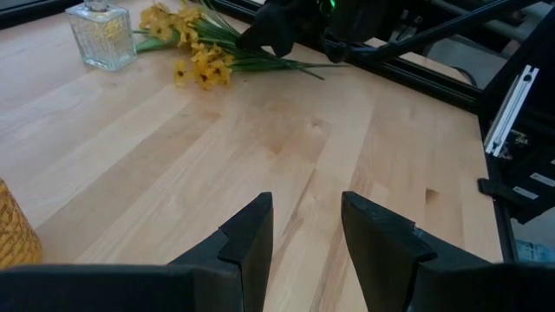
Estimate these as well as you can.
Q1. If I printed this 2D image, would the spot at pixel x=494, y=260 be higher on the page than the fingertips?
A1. No.

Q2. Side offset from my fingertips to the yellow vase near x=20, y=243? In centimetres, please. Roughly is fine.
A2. Roughly 19 cm to the left for the yellow vase near x=20, y=243.

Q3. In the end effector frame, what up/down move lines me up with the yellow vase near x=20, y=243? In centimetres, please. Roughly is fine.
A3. A correction of 6 cm down.

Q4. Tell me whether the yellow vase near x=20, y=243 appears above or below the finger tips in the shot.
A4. The yellow vase near x=20, y=243 appears below the finger tips in the shot.

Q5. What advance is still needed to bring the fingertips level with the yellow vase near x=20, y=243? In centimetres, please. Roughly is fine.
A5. Looks like 6 cm.

